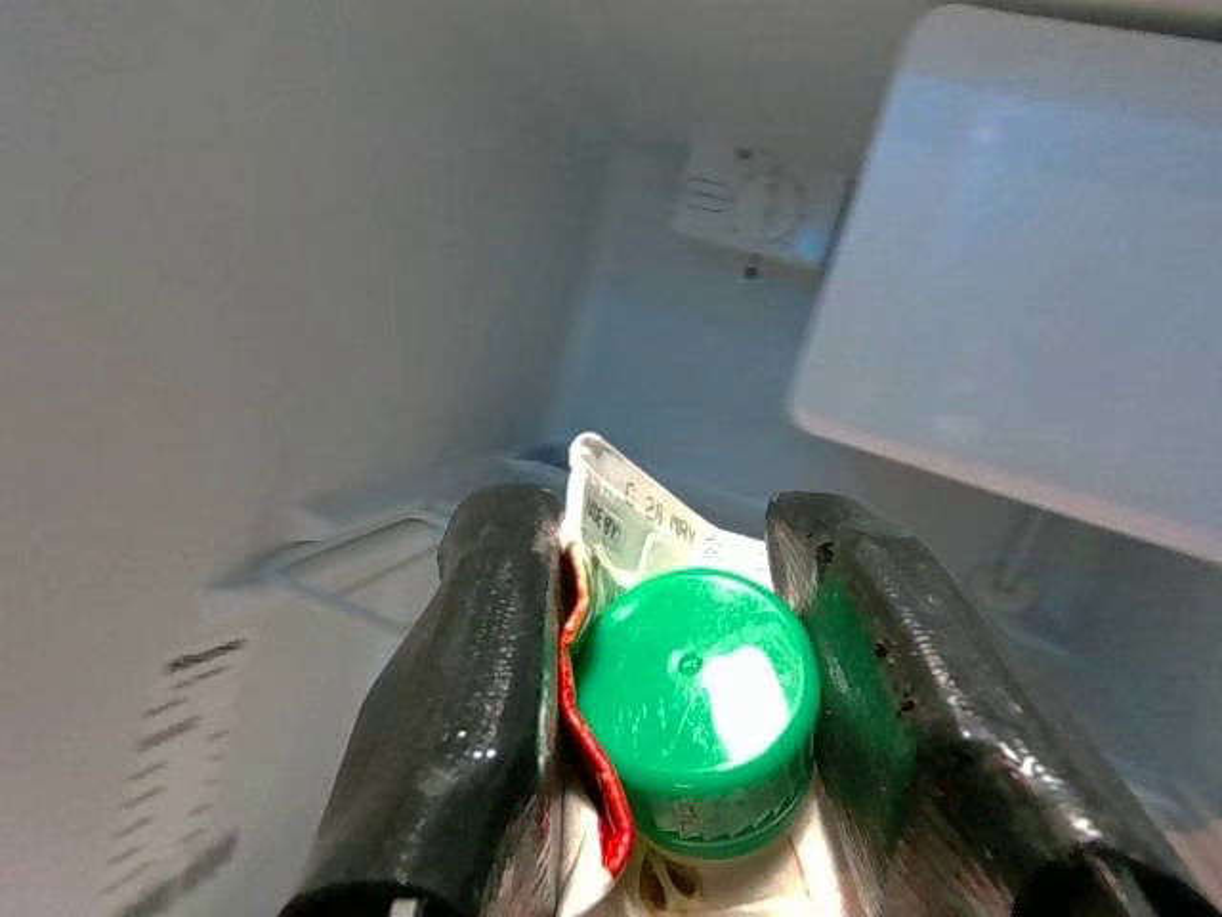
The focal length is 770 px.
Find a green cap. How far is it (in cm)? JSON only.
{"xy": [699, 711], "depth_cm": 7.6}
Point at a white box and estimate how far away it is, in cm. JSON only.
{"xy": [1032, 285], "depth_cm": 17.2}
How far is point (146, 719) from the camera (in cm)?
24.0
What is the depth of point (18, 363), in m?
0.17
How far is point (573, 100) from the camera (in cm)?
35.0
